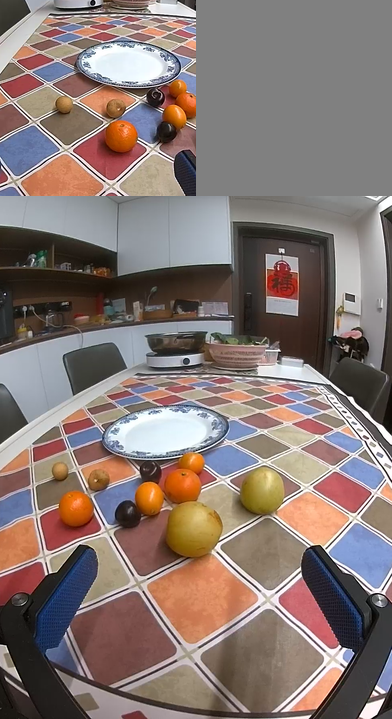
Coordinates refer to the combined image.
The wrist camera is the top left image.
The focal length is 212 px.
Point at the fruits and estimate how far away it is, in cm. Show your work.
Position in the image: (121, 136)
Endpoints: (104, 136), (137, 136)
Size in pixels = 137 - 104 = 33 px
Actual size: about 4.0 cm
Depth = focal length * actual size / size in pixels = 212 * 4.0 / 33 = 25.7 cm
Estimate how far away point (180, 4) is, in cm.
115.7
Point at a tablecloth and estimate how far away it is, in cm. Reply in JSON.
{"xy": [62, 181], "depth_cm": 21.8}
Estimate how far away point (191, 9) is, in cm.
102.3
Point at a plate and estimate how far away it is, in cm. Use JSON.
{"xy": [82, 66], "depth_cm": 42.1}
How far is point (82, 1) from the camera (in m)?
0.889
